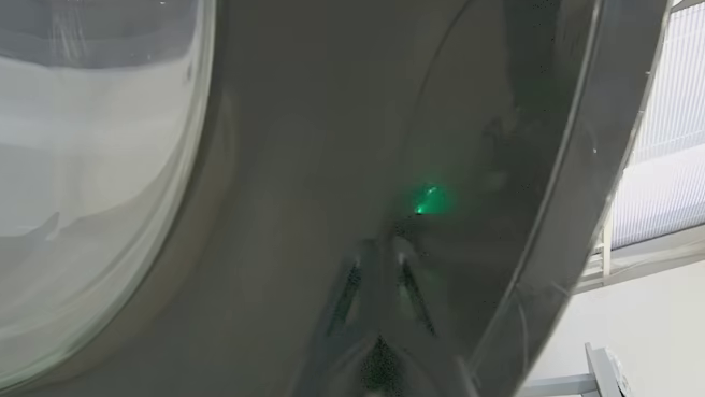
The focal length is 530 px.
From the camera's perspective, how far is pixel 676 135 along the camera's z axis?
1.610 metres

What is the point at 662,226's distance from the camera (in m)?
1.946

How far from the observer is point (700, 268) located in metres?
1.753

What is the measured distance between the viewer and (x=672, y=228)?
1.947 m

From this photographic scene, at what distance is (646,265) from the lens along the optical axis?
1.844 metres
